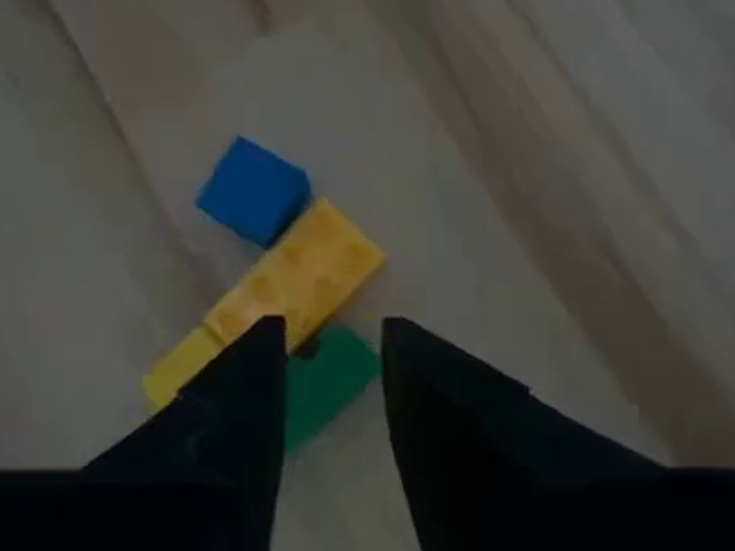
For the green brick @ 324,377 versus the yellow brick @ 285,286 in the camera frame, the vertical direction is down.
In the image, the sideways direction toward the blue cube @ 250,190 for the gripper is left.
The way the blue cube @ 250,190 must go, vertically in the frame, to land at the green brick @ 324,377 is down.
